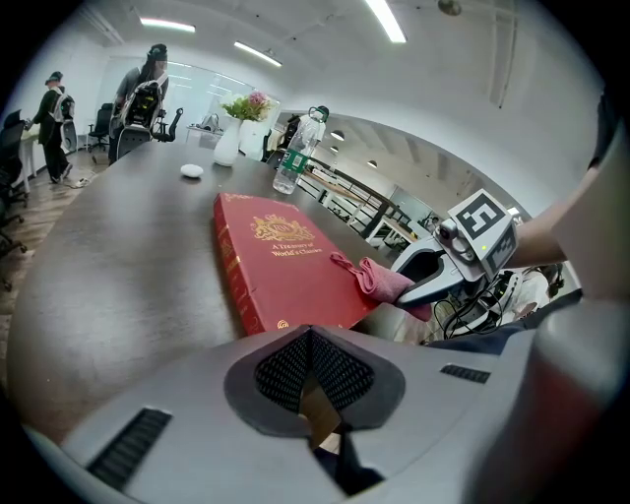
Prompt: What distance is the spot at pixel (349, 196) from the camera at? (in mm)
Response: 1987 millimeters

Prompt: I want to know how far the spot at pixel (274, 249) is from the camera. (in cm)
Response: 17.8 centimeters

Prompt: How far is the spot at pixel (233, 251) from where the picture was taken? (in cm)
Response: 14.2 centimeters

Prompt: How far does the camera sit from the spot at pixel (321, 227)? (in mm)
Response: 439 millimeters

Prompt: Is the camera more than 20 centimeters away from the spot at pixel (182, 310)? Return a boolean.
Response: False

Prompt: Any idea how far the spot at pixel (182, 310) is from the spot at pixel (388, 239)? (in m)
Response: 3.240 meters

